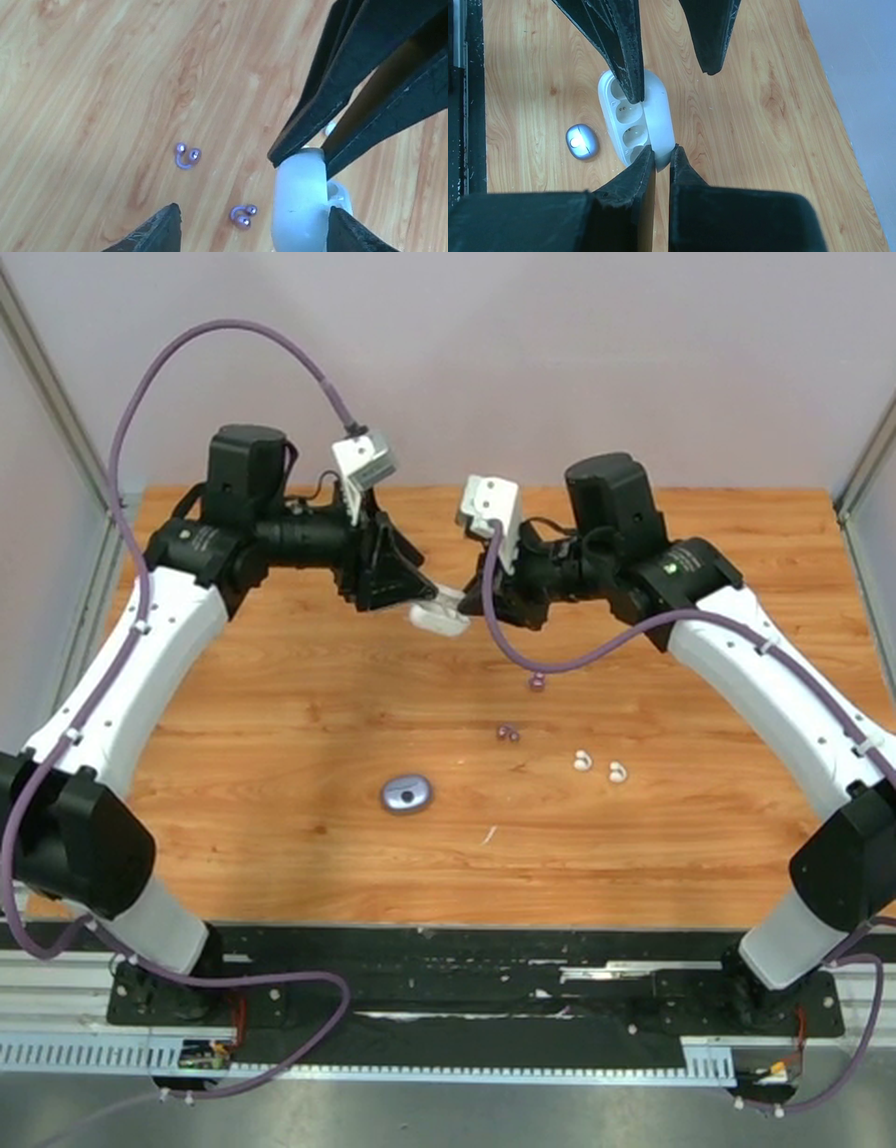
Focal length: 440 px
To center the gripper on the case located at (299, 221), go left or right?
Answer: Right.
